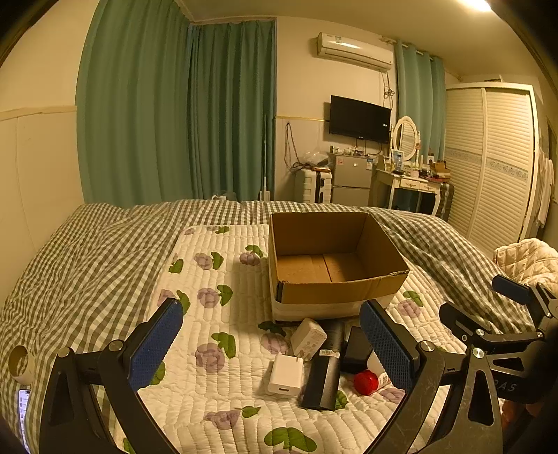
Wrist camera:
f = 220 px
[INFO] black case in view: yes
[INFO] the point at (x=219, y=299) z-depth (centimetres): 36
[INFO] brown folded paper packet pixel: not in frame
